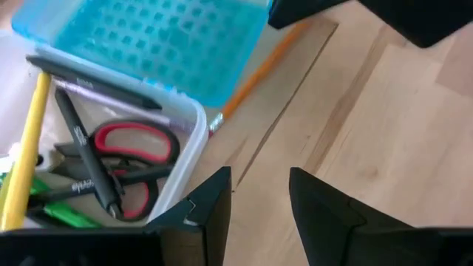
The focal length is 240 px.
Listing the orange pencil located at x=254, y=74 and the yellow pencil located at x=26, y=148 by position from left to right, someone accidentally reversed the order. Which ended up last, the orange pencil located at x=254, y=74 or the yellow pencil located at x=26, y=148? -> the yellow pencil
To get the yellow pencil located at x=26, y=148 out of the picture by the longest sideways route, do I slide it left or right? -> right
